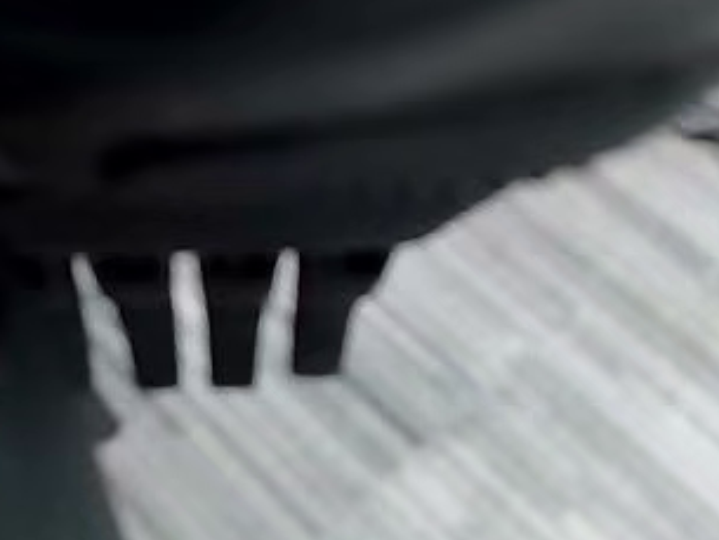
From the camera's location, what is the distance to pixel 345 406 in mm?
602

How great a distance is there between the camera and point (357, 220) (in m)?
0.078

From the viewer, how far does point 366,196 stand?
0.246 ft

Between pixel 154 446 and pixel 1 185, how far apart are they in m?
0.541

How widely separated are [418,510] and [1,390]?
54.0 cm

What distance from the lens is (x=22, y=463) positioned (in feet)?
0.242

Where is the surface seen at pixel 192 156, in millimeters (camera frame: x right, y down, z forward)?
(-15, -10, 66)

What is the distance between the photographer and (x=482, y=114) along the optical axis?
0.068 meters

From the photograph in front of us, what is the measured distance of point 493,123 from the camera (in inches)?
2.74

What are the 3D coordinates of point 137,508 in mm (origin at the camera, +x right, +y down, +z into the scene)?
(-178, 192, 544)

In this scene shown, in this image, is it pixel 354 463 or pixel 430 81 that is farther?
pixel 354 463

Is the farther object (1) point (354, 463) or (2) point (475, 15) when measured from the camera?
(1) point (354, 463)

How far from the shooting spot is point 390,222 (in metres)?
0.080

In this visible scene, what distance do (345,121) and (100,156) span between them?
0.022m

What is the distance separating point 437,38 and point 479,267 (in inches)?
24.17

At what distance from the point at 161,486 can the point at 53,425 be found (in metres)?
0.515

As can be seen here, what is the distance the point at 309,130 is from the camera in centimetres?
6.6

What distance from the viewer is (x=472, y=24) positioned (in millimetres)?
62

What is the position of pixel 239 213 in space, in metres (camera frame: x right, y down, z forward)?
(-0.012, -0.006, 0.074)

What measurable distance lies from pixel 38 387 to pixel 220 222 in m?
0.028
